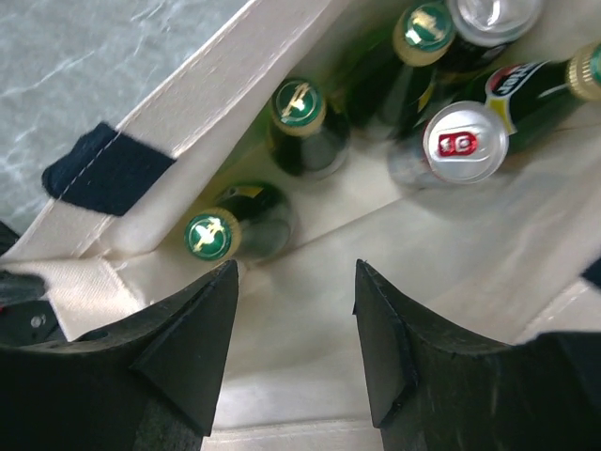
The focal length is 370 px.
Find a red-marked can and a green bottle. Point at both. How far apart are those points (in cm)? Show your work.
Red-marked can: at (457, 147), depth ~ 23.1 cm
Green bottle: at (389, 93), depth ~ 24.1 cm
Gap across the image ~ 5.6 cm
Depth gap = 24.1 - 23.1 = 1.0 cm
Straight-line distance = sqrt(gap across the image**2 + depth gap**2) = sqrt(5.6**2 + 1.0**2) = 5.7 cm
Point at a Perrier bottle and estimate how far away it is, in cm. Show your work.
Location: (532, 96)
Edge pixels: (525, 64), (549, 133)
Apparent size = sqrt((549 - 525)**2 + (133 - 64)**2) = 73 px
Real size ~ 4.7 cm
Depth = focal length * real size / apparent size = 370 * 4.7 / 73 = 23.8 cm
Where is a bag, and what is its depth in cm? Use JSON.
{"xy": [493, 253], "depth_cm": 20.1}
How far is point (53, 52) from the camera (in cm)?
37.2
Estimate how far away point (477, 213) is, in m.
0.262
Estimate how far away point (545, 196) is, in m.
0.210
